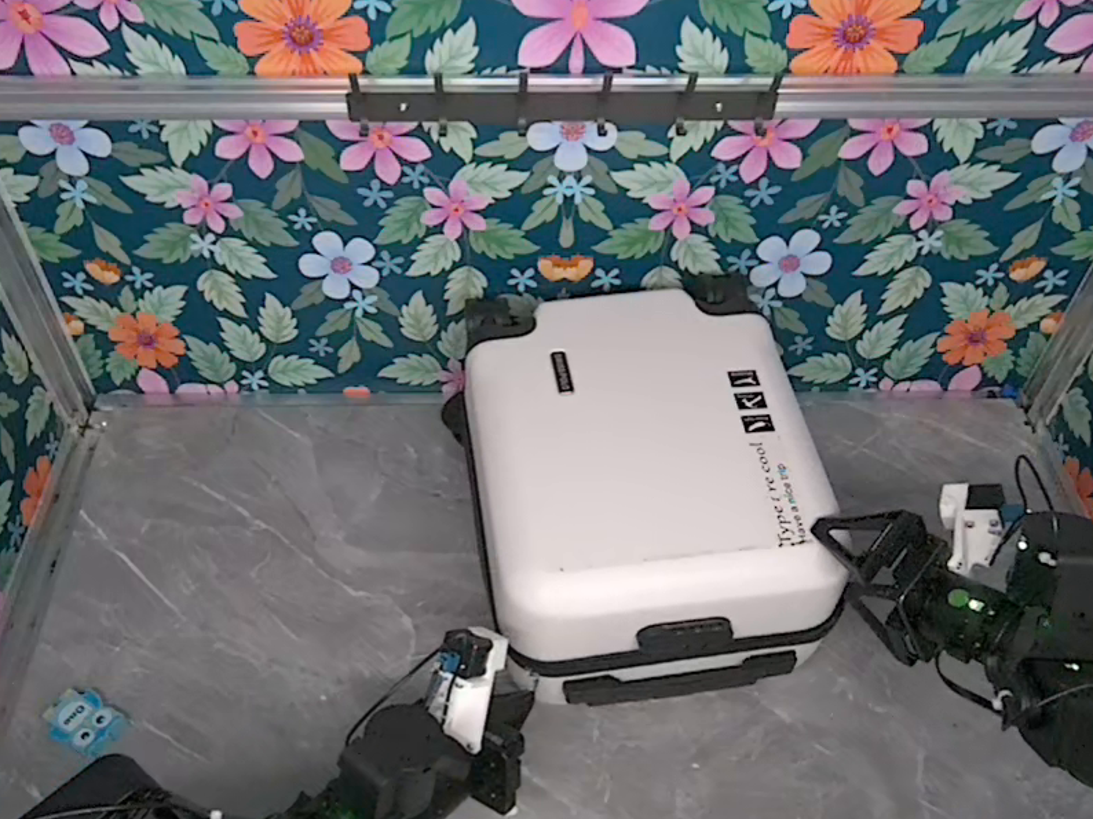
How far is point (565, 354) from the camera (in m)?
0.96
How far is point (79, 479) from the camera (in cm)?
117.9
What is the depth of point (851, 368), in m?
1.23
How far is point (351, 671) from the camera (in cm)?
99.3
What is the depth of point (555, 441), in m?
0.91
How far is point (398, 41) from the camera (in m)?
0.92
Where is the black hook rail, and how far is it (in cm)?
(437, 101), 93.7 cm
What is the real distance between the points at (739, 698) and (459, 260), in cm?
55.0
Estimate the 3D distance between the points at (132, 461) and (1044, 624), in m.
0.95
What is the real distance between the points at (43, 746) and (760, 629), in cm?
66.8
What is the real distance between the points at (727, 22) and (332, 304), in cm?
51.2
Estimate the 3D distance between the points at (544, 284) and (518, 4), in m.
0.31
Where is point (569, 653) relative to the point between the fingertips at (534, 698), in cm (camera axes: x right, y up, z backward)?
2.9, 4.2, 1.4
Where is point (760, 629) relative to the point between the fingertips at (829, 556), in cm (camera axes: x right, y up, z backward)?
-5.9, -6.3, -0.1
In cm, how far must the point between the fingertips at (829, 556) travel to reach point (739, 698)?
18.2
